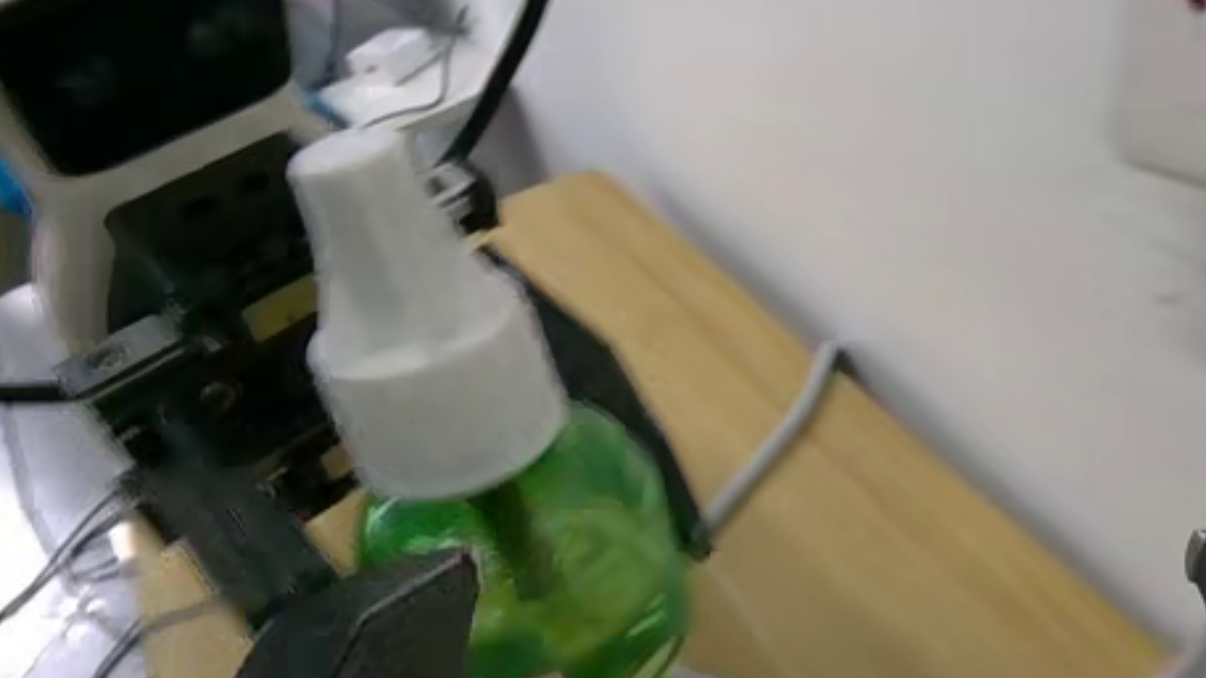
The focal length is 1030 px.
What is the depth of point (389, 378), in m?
0.120
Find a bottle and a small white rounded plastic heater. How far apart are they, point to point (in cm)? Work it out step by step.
Bottle: pixel (468, 441), depth ≈ 12.7 cm
Small white rounded plastic heater: pixel (426, 354), depth ≈ 12.0 cm
Offset in the image plane ≈ 1.1 cm
Depth offset = 12.7 - 12.0 = 0.7 cm
Total distance = √(offset in the image plane² + depth offset²) = √(1.1² + 0.7²) = 1.3 cm
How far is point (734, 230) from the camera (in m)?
0.588
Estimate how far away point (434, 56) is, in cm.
96.2
